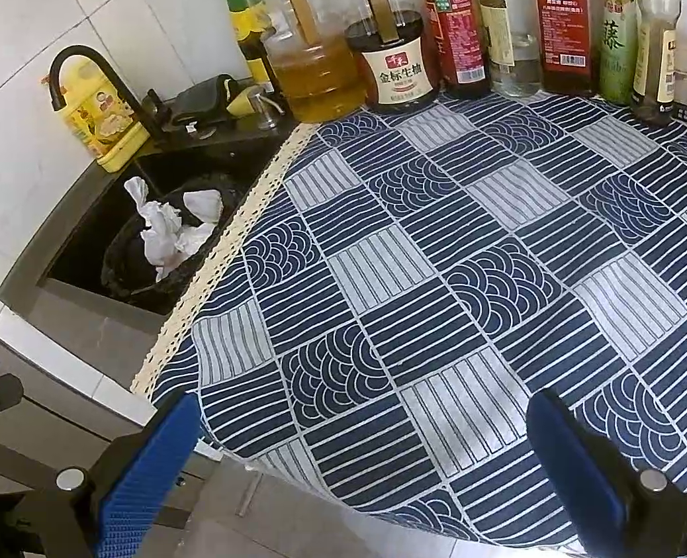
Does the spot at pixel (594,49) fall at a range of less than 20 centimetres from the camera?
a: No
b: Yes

a: No

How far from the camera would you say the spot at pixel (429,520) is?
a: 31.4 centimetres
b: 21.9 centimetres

b: 21.9 centimetres

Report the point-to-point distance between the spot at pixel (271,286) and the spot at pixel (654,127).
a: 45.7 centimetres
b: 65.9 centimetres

a: 45.7 centimetres

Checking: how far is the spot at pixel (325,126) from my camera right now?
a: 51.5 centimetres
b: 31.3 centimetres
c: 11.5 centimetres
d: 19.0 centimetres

a: 51.5 centimetres

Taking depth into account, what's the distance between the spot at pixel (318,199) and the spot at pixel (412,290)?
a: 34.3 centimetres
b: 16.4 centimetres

b: 16.4 centimetres

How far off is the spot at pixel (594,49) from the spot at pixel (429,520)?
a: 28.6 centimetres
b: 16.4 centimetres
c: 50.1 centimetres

c: 50.1 centimetres

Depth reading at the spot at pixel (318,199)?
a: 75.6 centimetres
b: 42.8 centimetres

b: 42.8 centimetres

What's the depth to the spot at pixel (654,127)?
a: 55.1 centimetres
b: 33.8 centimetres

b: 33.8 centimetres

